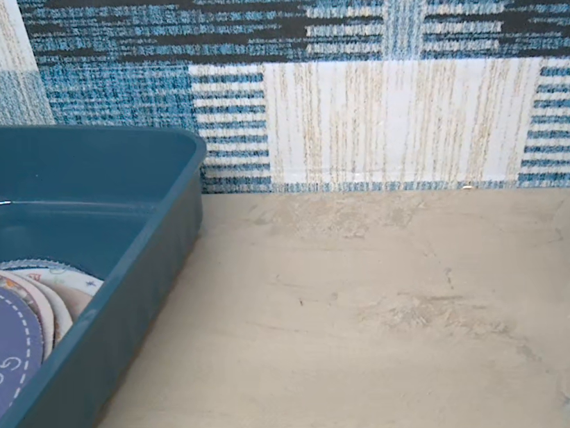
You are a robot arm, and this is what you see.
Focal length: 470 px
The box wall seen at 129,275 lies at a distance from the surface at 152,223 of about 4 cm.
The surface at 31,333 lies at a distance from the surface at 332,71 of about 33 cm.
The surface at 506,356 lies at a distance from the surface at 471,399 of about 5 cm.
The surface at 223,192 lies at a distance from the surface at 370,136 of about 17 cm.
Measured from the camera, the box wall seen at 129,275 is 25 cm away.
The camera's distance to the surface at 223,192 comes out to 52 cm.
